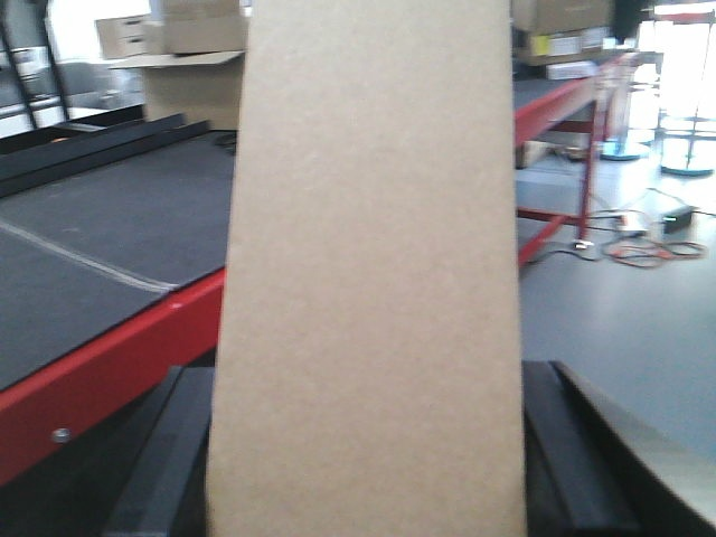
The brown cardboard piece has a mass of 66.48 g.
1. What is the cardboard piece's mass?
66.48 g
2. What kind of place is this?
It looks like an indoor workshop or lab with red-framed work tables.
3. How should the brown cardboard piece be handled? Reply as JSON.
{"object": "brown cardboard piece", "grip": "gentle, on the flat faces", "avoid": "bending or crushing it"}
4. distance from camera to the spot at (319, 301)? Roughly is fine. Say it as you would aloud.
nine centimetres
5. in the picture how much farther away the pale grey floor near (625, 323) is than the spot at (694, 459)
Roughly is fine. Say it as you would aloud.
one hundred ninety-nine centimetres
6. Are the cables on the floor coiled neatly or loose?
loose and tangled
